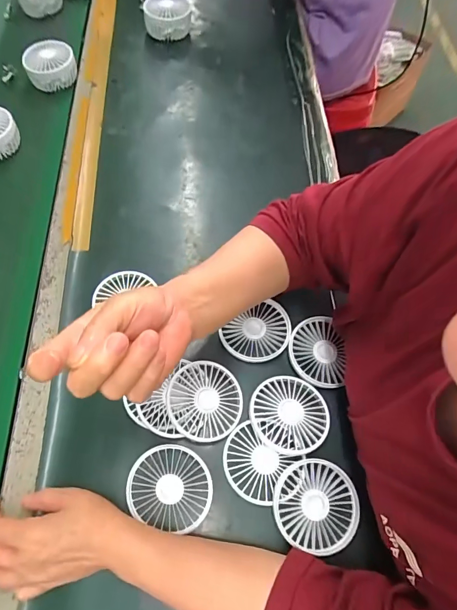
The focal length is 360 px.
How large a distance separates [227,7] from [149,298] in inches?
32.01

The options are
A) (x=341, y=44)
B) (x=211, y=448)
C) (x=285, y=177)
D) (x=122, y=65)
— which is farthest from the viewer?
(x=341, y=44)

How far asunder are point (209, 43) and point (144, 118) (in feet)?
0.718

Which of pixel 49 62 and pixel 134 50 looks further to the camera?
pixel 134 50

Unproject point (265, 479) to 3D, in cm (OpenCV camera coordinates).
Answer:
(3.8, 18.7, 37.6)

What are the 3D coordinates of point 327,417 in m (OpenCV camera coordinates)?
(0.109, 0.127, 0.408)

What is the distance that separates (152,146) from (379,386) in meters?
0.514

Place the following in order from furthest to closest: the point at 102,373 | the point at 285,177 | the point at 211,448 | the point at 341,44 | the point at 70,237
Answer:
the point at 341,44 > the point at 285,177 > the point at 70,237 > the point at 211,448 > the point at 102,373

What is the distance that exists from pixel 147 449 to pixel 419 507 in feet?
0.833

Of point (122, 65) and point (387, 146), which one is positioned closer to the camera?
point (122, 65)

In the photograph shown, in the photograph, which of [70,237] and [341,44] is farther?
[341,44]

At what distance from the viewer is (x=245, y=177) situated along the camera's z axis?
61.9 centimetres

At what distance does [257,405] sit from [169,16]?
0.736 metres

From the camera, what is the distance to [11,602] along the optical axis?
30.8 centimetres

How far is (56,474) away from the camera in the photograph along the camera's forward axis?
1.173 feet

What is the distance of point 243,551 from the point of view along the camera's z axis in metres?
0.334

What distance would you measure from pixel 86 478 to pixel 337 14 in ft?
3.259

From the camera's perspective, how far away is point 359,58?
0.926 meters

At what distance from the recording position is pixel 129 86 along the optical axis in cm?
67.8

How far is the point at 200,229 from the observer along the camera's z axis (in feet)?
1.770

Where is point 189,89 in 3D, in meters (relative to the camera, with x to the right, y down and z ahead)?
(-0.073, -0.379, 0.672)

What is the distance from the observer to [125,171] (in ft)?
1.925

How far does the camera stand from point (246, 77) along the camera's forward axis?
0.701m
